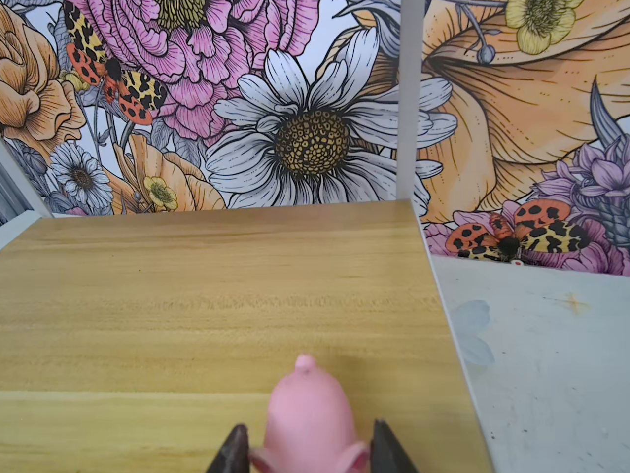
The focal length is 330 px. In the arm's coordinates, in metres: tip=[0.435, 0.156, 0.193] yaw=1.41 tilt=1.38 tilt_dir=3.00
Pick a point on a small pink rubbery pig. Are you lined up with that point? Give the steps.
Small pink rubbery pig: pixel (310, 459)
Spot straight below the gripper: (305, 441)
Offset right in the picture: about 0.002 m
Offset up in the picture: about -0.008 m
Picture right, in the arm's axes = (cos(yaw), sin(yaw)) = (cos(1.41), sin(1.41)) = (0.160, 0.987)
Picture up, in the arm's axes = (-sin(yaw), cos(yaw)) = (-0.987, 0.160)
Move = offset right * picture right + offset up * picture up = 0.002 * (0.160, 0.987) + (-0.008) * (-0.987, 0.160) = (0.008, 0.001) m
Target = tip + move = (0.435, 0.156) + (0.008, 0.001) = (0.443, 0.157) m
Length of the move = sqrt(0.008^2 + 0.001^2) = 0.008 m
Lined up (within 0.02 m)? 0.008 < 0.02, so yes
